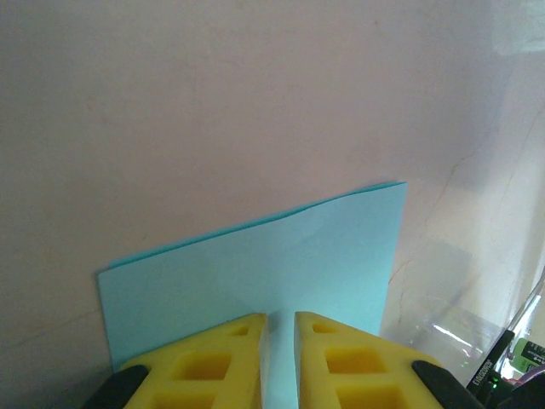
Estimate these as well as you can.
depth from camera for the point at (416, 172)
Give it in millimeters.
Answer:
128 millimeters.
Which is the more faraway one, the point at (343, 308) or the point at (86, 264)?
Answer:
The point at (343, 308) is the more distant one.
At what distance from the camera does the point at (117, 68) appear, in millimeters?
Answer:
Depth: 51 millimeters.
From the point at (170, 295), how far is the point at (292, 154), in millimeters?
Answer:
Close to 42 millimeters.
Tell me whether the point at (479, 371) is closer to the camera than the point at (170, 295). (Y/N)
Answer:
N
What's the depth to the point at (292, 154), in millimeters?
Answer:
The point at (292, 154) sits about 82 millimeters away.
